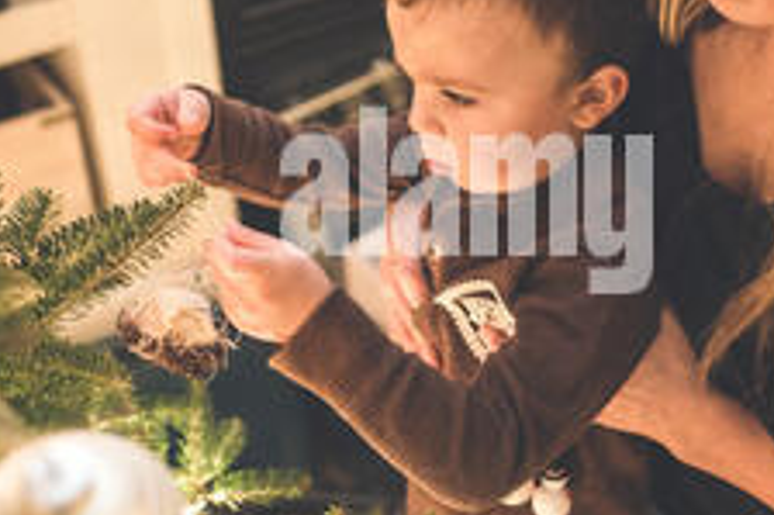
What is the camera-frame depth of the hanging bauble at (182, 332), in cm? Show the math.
Opposite edges: (116, 332), (228, 332)
True size parallel to the image plane ≈ 9.2 cm
Size in pixels = 228 - 116 = 112 px
Focal length ≈ 920 px
Distance = focal length × true size / size in pixels = 920 × 9.2 / 112 = 75.6 cm
